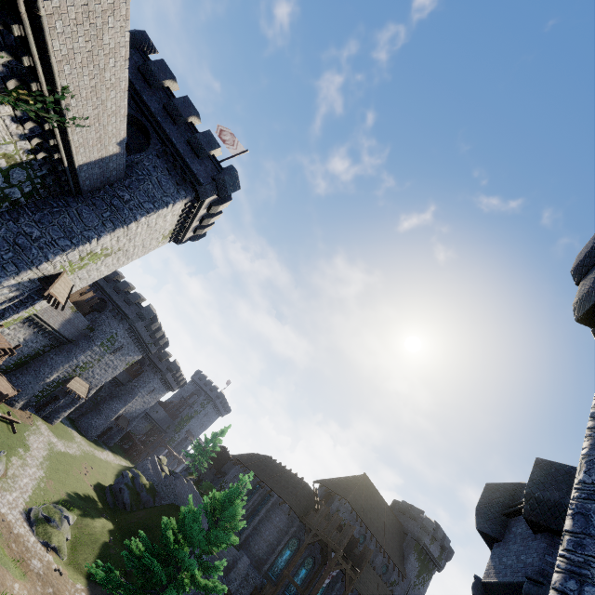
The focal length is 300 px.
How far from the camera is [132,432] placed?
210ft

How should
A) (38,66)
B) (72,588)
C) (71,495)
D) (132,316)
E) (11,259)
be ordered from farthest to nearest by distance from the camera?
(132,316)
(71,495)
(72,588)
(11,259)
(38,66)

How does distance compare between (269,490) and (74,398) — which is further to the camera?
(74,398)

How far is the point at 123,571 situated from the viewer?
79.0ft

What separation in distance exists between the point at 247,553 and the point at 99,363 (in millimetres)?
28709

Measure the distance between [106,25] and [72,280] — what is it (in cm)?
1686

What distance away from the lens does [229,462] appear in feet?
169

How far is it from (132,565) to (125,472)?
1291 inches

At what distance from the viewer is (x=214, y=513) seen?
16.3 m

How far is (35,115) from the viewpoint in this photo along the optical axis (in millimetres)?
11133

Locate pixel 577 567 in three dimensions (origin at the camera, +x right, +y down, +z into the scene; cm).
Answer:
(413, 398, 439)

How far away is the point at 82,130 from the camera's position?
12469 mm

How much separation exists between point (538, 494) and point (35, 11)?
18673mm

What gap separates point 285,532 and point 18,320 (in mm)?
31272

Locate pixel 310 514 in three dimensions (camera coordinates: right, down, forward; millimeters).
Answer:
(1322, 22871, 31344)

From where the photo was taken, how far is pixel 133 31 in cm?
1875

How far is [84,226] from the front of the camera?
54.5ft

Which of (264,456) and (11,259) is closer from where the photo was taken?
(11,259)

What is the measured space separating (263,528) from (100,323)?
30.7 metres

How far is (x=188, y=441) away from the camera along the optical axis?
260 ft

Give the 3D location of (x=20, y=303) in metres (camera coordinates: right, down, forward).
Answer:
(-18.19, 0.40, 19.56)

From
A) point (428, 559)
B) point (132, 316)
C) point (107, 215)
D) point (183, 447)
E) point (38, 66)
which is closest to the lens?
point (38, 66)

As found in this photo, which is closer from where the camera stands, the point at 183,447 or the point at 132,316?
the point at 132,316
